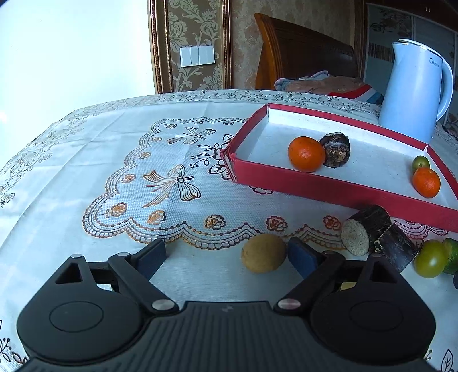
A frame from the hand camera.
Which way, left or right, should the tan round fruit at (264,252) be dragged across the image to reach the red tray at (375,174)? right
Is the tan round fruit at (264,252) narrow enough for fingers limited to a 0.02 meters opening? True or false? false
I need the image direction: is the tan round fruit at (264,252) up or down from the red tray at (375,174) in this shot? down
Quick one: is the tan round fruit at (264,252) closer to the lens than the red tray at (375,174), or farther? closer
